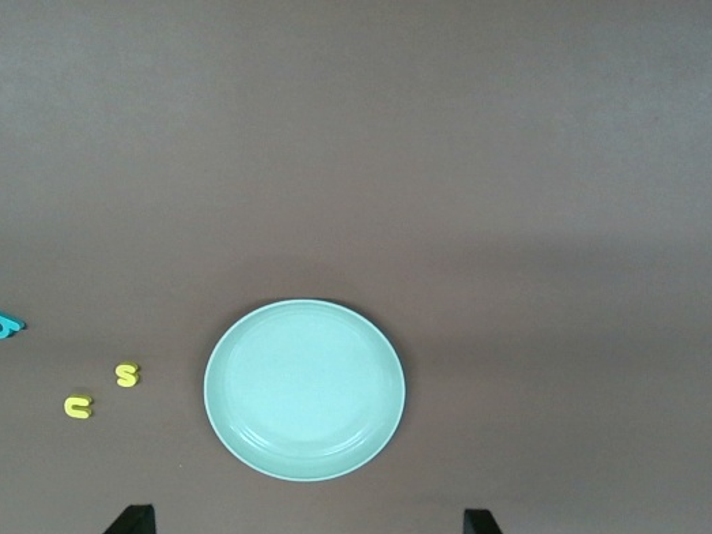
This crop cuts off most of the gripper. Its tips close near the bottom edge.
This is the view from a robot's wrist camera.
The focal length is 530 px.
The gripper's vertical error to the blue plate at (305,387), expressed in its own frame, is 0.04 m down.
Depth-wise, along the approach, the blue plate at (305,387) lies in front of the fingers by 0.38 m.
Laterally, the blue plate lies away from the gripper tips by 0.03 m left.
